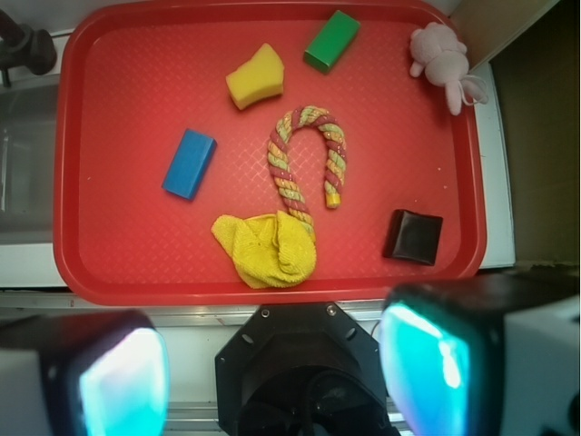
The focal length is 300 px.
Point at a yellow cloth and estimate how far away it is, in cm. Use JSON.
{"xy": [267, 247], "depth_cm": 26.3}
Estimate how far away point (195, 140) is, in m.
0.27
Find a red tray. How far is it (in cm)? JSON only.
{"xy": [109, 263], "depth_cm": 27.5}
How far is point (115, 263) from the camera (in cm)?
27.5
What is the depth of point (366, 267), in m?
0.28
